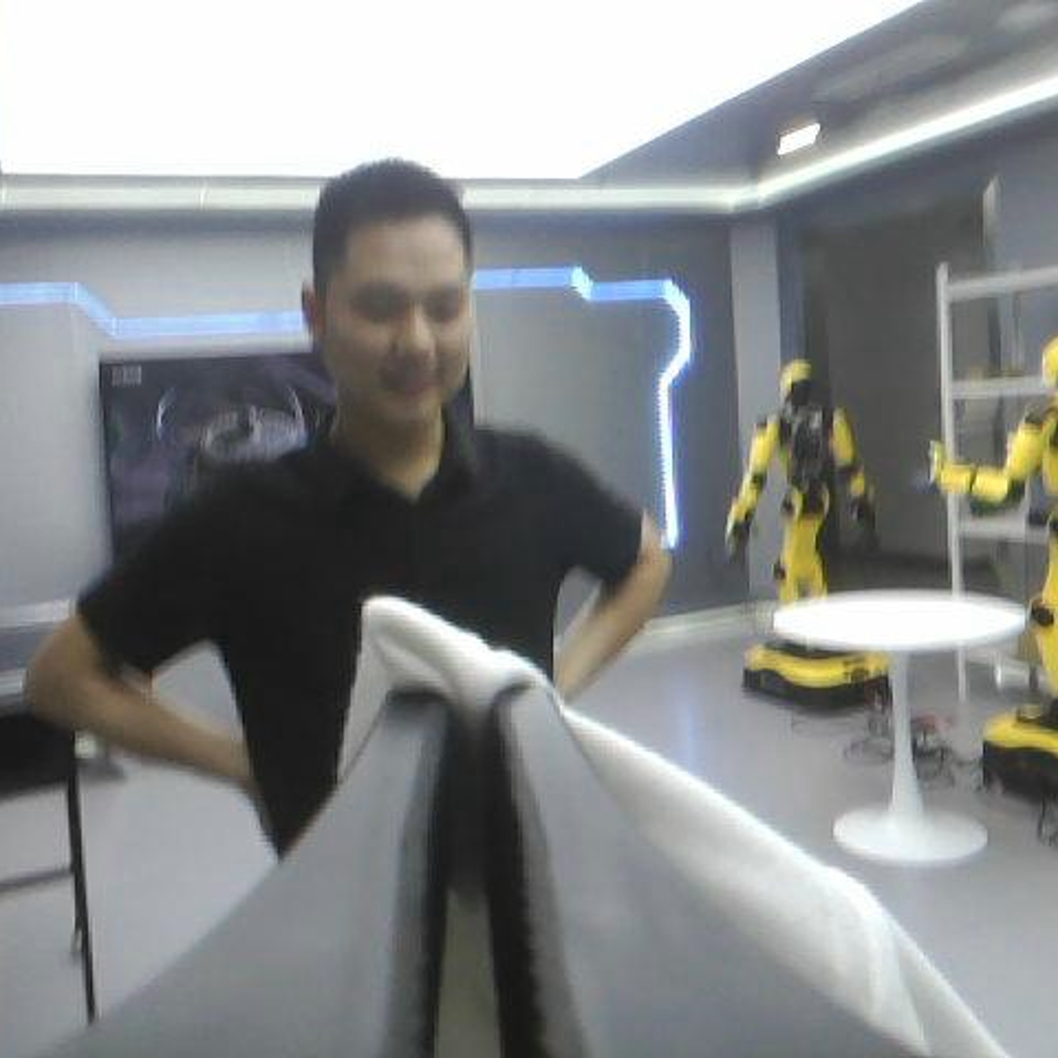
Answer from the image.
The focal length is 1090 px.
camera to the sleeve seen at (150,607) distance pls
Tell me briefly.
99.3 centimetres.
The sleeve seen at (150,607) — how wide is it in reality? Answer in a sentence.
My estimate is 13.8 centimetres.
